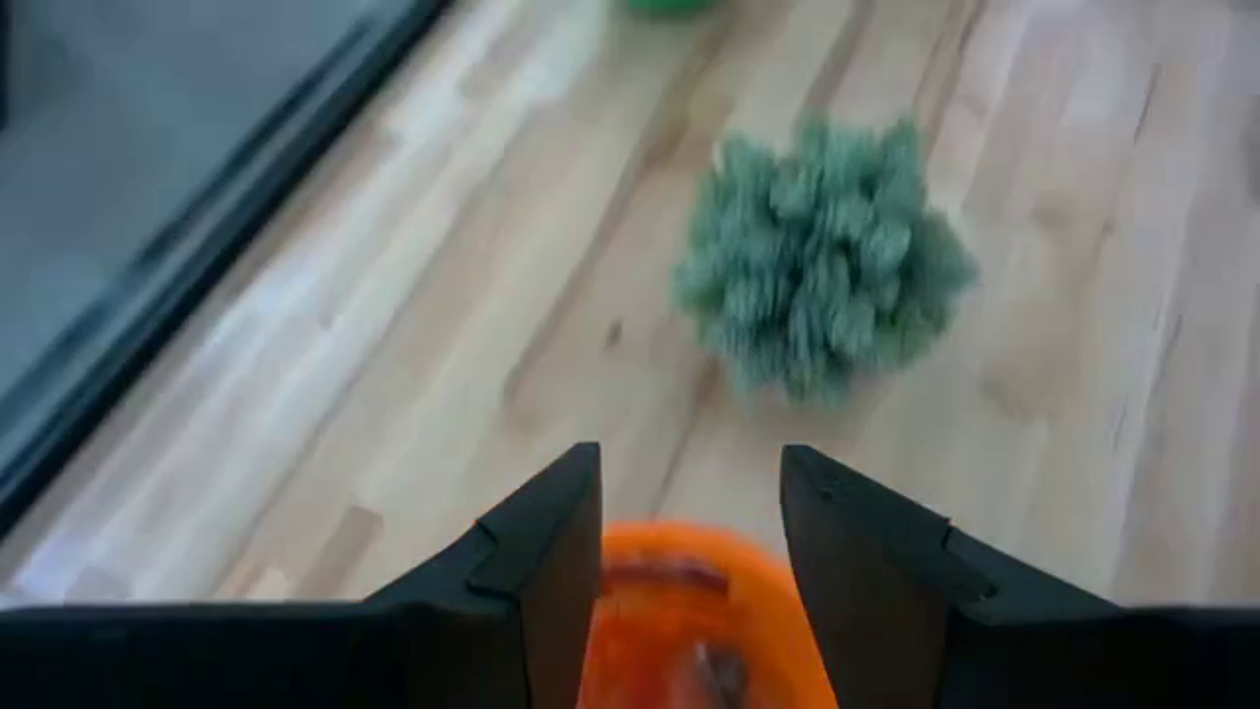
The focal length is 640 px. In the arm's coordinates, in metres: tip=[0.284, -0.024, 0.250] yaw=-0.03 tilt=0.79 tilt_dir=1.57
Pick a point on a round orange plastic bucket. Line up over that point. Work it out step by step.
Round orange plastic bucket: pixel (701, 639)
Going straight down, the gripper lands at: (677, 578)
Gap right in the picture ~ 0.012 m
Gap up in the picture ~ -0.021 m
Picture right, in the arm's axes = (cos(yaw), sin(yaw)) = (cos(-0.03), sin(-0.03)) = (1.000, -0.030)
Picture up, in the arm's axes = (-sin(yaw), cos(yaw)) = (0.030, 1.000)
Move = gap right * picture right + gap up * picture up = 0.012 * (1.000, -0.030) + (-0.021) * (0.030, 1.000) = (0.011, -0.021) m
Target = tip + move = (0.284, -0.024) + (0.011, -0.021) = (0.295, -0.045) m
Distance to move = sqrt(0.011**2 + (-0.021)**2) = 0.024 m
Already lined up (within 0.02 m)? 0.024 >= 0.02, so no
